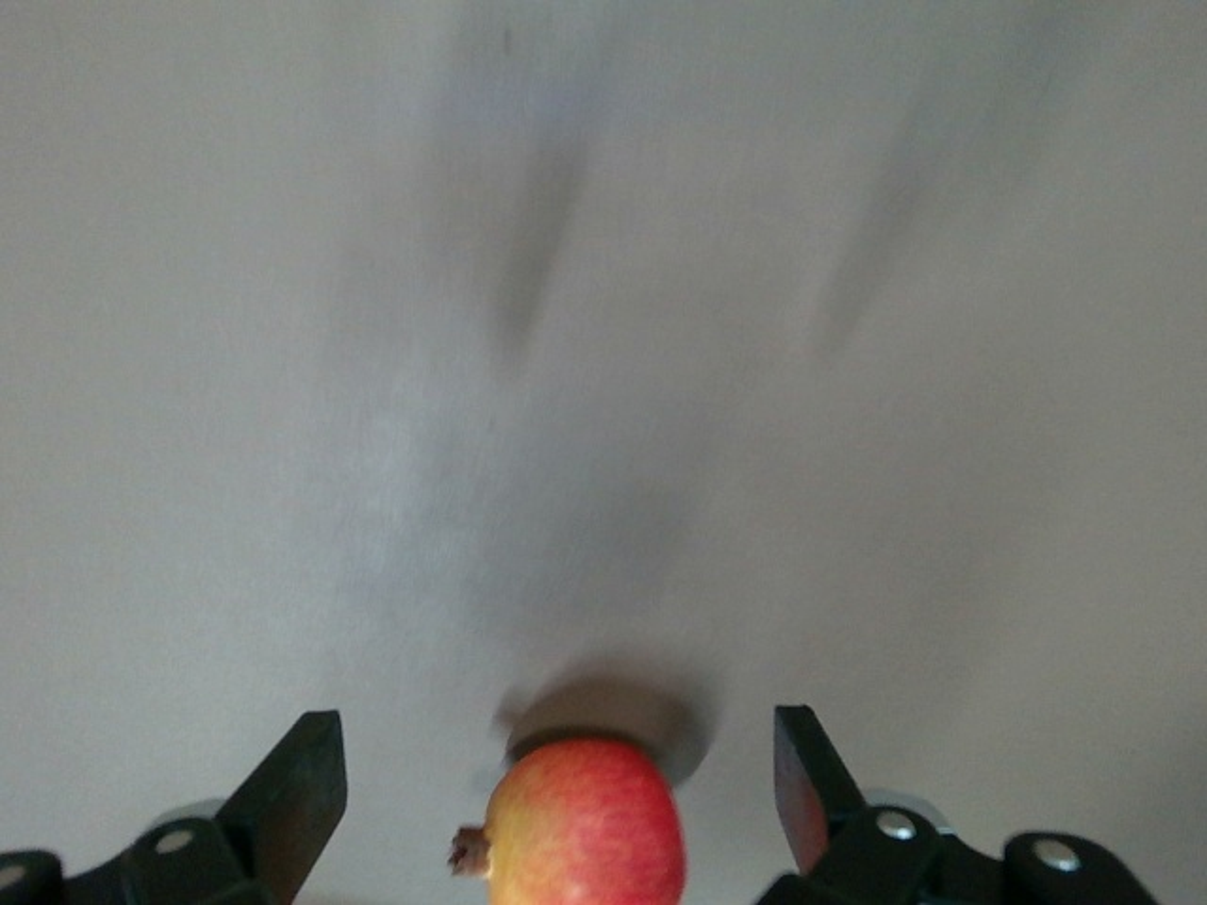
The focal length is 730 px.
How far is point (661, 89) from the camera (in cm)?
18.7
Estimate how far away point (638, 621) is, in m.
0.264
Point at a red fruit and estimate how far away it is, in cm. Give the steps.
Position in the image: (579, 830)
Opposite edges: (485, 822), (677, 822)
Apparent span = 677 - 485 = 192 px
Physical span ≈ 6.9 cm
Distance = focal length · physical span / apparent span = 730 · 6.9 / 192 = 26.2 cm
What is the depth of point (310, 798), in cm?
13.1
